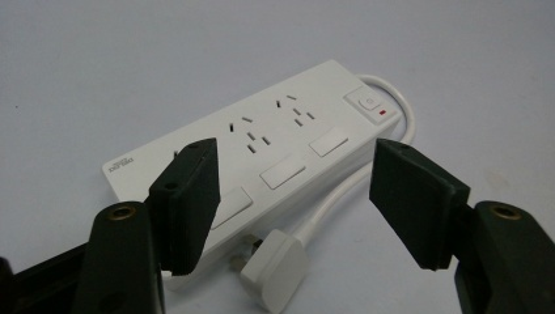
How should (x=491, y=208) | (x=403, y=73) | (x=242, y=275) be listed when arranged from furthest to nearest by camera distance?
(x=403, y=73) > (x=242, y=275) > (x=491, y=208)

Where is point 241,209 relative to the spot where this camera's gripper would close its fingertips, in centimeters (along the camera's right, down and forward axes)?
(-3.1, 2.9, 5.8)

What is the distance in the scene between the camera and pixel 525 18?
422mm

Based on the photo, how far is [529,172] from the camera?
0.820 feet

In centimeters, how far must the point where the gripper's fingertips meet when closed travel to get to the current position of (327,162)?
9.0

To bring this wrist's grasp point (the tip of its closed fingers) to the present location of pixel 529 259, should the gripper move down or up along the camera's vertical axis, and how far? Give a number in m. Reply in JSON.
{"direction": "down", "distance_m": 0.019}

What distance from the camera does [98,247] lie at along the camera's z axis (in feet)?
0.198

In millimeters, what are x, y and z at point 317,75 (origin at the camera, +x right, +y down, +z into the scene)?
(35, -72, 250)

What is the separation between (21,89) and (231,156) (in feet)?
0.637

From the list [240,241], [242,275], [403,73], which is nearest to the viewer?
[242,275]

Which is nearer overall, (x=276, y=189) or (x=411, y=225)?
(x=411, y=225)

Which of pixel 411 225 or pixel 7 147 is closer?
pixel 411 225

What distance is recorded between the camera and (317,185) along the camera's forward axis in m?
0.201

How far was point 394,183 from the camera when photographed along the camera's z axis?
0.306 feet

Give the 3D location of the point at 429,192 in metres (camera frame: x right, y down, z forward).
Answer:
(0.042, 0.010, 0.078)

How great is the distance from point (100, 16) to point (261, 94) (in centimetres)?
21.6

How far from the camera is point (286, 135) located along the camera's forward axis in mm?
207

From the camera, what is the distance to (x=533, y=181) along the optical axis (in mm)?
244

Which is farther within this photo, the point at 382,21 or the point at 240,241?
the point at 382,21

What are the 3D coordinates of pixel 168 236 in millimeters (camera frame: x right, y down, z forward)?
(-29, 21, 76)

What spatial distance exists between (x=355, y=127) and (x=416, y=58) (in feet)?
0.570

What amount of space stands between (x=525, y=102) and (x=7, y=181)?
0.471 m

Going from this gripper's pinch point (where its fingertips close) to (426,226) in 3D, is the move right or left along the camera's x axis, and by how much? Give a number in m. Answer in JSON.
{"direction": "right", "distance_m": 0.032}

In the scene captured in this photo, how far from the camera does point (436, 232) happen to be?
7.7 centimetres

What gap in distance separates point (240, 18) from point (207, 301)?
0.296 m

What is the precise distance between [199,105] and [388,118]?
0.159 meters

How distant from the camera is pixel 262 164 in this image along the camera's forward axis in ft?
0.626
